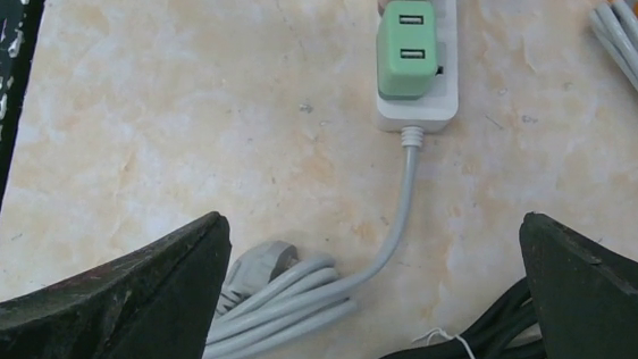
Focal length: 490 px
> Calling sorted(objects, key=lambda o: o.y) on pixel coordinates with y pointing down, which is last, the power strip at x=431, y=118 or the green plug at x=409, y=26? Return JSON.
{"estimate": "the power strip"}
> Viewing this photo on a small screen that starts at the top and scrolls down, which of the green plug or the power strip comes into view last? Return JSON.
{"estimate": "the power strip"}
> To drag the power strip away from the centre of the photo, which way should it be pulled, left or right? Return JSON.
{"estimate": "right"}
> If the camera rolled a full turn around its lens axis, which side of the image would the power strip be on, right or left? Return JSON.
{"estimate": "right"}
